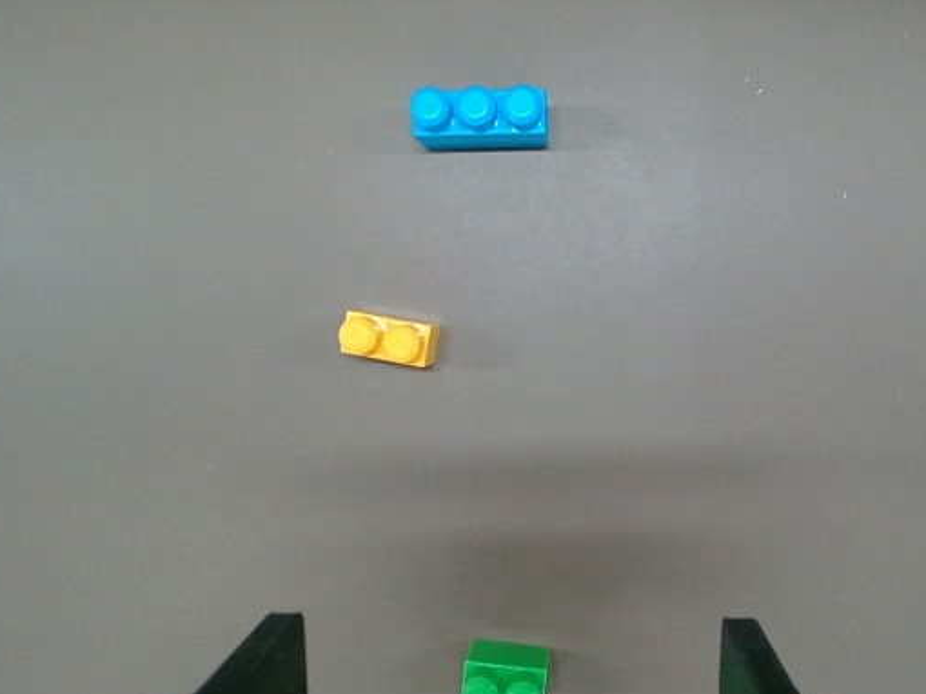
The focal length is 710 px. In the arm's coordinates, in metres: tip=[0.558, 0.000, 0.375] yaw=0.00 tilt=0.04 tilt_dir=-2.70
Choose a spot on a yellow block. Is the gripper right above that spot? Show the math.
Yellow block: at (400, 340)
Where the gripper would land: (564, 395)
Error right in the picture ≈ -0.114 m
Error up in the picture ≈ 0.048 m
Picture right, in the arm's axes = (cos(yaw), sin(yaw)) = (cos(0.00), sin(0.00)) = (1.000, 0.000)
Picture up, in the arm's axes = (-sin(yaw), cos(yaw)) = (0.000, 1.000)
Move = error right × picture right + error up × picture up = -0.114 × (1.000, 0.000) + 0.048 × (0.000, 1.000) = (-0.114, 0.048) m
New position = tip + move = (0.558, 0.000) + (-0.114, 0.048) = (0.444, 0.048) m
Length of the move = √((-0.114)² + 0.048²) = 0.124 m
Lined up (within 0.02 m)? 0.124 ≥ 0.02, so no
